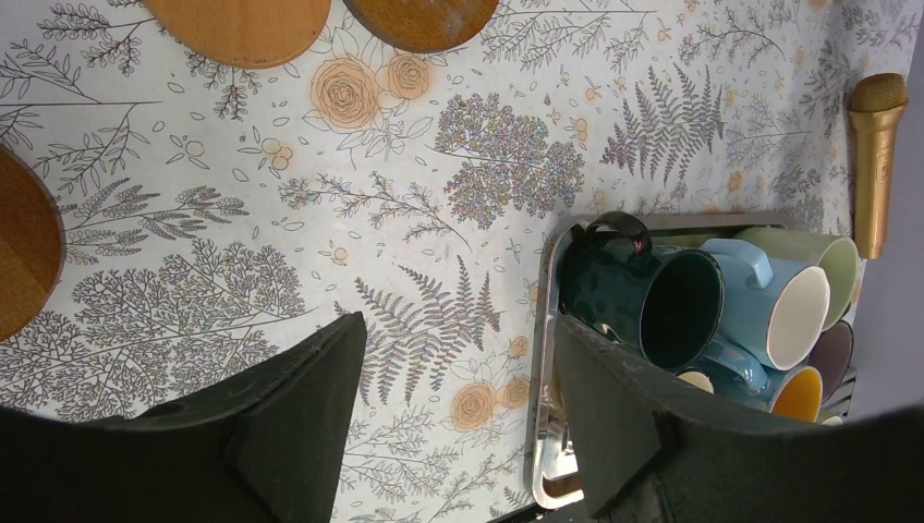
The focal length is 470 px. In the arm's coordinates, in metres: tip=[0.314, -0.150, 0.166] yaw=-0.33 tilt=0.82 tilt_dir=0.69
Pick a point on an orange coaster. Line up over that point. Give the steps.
Orange coaster: at (29, 231)
Going straight down, the gripper lands at: (332, 252)
Error right in the picture: about -0.133 m
Error up in the picture: about 0.022 m
Picture right, in the arm's axes = (cos(yaw), sin(yaw)) = (cos(-0.33), sin(-0.33)) = (0.946, -0.324)
Picture up, in the arm's axes = (-sin(yaw), cos(yaw)) = (0.324, 0.946)
Move = error right * picture right + error up * picture up = -0.133 * (0.946, -0.324) + 0.022 * (0.324, 0.946) = (-0.119, 0.064) m
New position = tip + move = (0.314, -0.150) + (-0.119, 0.064) = (0.195, -0.086) m
Distance to move = sqrt((-0.119)^2 + 0.064^2) = 0.135 m
Lined up before the move (within 0.02 m)? 0.135 >= 0.02, so no
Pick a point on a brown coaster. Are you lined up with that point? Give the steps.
Brown coaster: at (248, 33)
Going straight down, the gripper lands at: (332, 252)
Error right in the picture: about -0.039 m
Error up in the picture: about 0.116 m
Picture right, in the arm's axes = (cos(yaw), sin(yaw)) = (cos(-0.33), sin(-0.33)) = (0.946, -0.324)
Picture up, in the arm's axes = (-sin(yaw), cos(yaw)) = (0.324, 0.946)
Move = error right * picture right + error up * picture up = -0.039 * (0.946, -0.324) + 0.116 * (0.324, 0.946) = (0.001, 0.122) m
New position = tip + move = (0.314, -0.150) + (0.001, 0.122) = (0.315, -0.028) m
Distance to move = sqrt(0.001^2 + 0.122^2) = 0.122 m
Lined up (within 0.02 m)? 0.122 >= 0.02, so no
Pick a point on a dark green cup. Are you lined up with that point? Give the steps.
Dark green cup: at (643, 289)
Going straight down, the gripper lands at: (332, 252)
Error right in the picture: about 0.178 m
Error up in the picture: about -0.027 m
Picture right, in the arm's axes = (cos(yaw), sin(yaw)) = (cos(-0.33), sin(-0.33)) = (0.946, -0.324)
Picture up, in the arm's axes = (-sin(yaw), cos(yaw)) = (0.324, 0.946)
Move = error right * picture right + error up * picture up = 0.178 * (0.946, -0.324) + (-0.027) * (0.324, 0.946) = (0.160, -0.083) m
New position = tip + move = (0.314, -0.150) + (0.160, -0.083) = (0.474, -0.233) m
Distance to move = sqrt(0.160^2 + (-0.083)^2) = 0.180 m
Lined up (within 0.02 m)? 0.180 >= 0.02, so no
